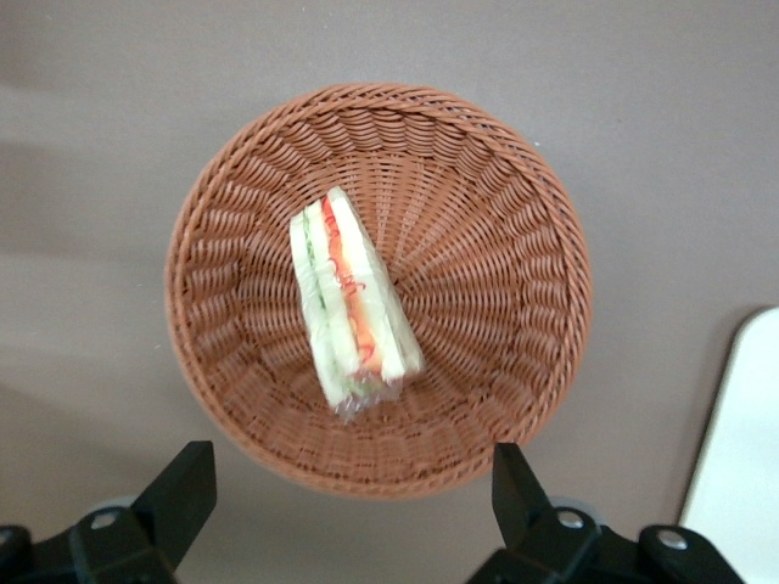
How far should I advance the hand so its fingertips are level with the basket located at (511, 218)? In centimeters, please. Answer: 19.7 cm
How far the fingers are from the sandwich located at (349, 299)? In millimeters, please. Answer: 129 mm
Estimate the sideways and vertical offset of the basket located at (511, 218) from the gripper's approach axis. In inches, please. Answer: 3.9 in to the right and 3.1 in up
